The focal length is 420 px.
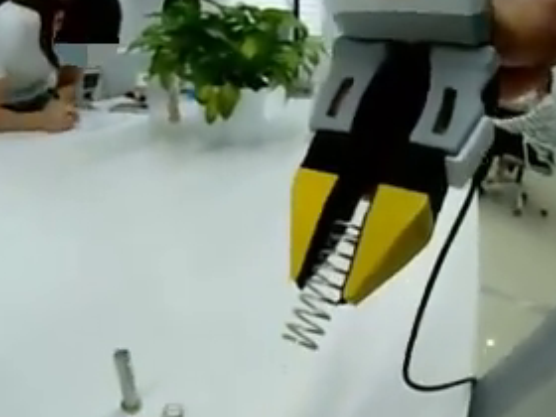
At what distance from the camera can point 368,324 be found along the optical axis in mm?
392

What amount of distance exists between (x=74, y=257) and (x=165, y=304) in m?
0.150

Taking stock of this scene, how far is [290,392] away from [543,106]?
118.83 inches

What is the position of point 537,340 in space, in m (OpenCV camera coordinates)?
(0.221, 0.100, 0.291)

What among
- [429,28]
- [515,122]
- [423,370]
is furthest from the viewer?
[515,122]

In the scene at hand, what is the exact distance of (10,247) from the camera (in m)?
0.459

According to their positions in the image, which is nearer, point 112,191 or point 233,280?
point 233,280

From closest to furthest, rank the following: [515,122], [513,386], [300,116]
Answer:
[513,386]
[300,116]
[515,122]

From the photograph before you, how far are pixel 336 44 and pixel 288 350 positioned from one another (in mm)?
253

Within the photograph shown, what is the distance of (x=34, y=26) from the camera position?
938 millimetres

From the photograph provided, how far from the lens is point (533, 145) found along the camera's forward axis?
2607mm

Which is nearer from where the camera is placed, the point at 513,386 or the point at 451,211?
the point at 513,386

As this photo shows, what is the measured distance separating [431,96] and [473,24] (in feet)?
0.130

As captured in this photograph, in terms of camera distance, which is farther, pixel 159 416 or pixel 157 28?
pixel 157 28

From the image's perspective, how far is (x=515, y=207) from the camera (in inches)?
121.27

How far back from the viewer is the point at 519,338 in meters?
1.691

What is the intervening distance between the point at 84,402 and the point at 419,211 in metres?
0.275

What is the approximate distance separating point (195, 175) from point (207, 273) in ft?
0.988

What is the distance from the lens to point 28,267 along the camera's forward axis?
42.4cm

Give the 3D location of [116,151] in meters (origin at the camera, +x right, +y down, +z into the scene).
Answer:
(-0.329, -0.123, 0.818)

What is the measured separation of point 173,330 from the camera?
359mm

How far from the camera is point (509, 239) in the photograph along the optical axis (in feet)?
8.643

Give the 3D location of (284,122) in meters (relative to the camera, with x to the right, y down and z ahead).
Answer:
(0.022, -0.235, 1.128)
